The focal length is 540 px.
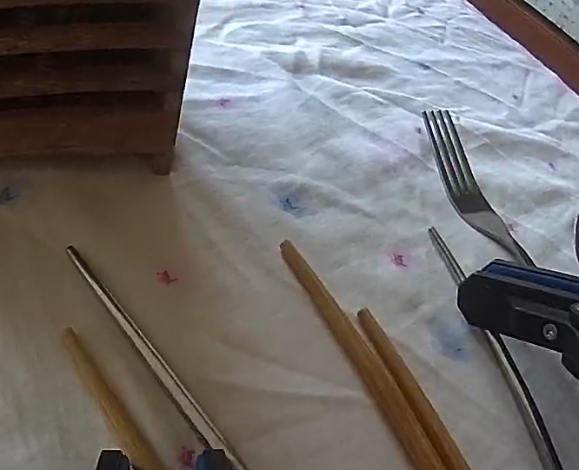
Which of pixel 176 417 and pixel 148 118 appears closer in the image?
pixel 176 417

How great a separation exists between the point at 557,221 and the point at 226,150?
6.60 inches

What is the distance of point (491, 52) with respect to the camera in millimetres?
371

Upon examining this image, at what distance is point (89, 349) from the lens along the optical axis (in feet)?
0.435

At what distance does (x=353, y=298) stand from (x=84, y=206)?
9.2 centimetres

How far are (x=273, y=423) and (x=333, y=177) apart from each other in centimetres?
10.6

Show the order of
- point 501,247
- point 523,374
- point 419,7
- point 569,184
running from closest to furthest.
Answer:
point 523,374 < point 501,247 < point 569,184 < point 419,7

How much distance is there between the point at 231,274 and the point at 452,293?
8.3 cm

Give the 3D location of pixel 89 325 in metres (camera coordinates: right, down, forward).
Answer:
(-0.054, 0.024, 0.137)

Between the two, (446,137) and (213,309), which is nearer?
(213,309)

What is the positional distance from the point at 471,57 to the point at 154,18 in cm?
27.2

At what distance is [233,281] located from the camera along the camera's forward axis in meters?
0.162

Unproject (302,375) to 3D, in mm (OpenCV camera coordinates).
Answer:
(4, 39, 148)

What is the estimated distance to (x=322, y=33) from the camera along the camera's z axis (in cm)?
29.8

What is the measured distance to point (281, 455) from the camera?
0.130m

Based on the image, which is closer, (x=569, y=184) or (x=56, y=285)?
(x=56, y=285)

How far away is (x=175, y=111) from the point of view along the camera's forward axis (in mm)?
169

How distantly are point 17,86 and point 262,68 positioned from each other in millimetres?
134

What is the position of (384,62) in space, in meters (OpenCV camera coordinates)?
(0.058, -0.100, 0.298)

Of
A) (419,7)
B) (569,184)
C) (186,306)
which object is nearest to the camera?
(186,306)

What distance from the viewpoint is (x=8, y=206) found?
155 mm

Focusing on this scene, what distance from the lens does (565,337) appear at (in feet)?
0.479

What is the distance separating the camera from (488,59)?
359 mm
